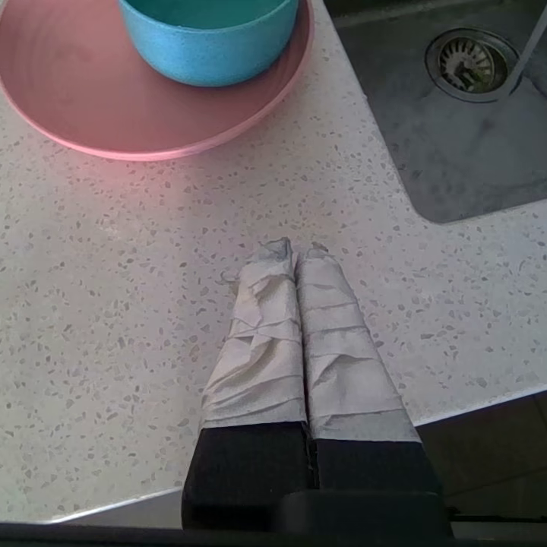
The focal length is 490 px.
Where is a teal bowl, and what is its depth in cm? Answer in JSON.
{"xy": [210, 38], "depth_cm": 26.6}
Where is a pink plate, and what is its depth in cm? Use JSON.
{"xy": [96, 99], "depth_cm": 31.4}
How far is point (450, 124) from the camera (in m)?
0.309
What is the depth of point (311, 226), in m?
0.287
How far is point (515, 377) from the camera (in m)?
0.252
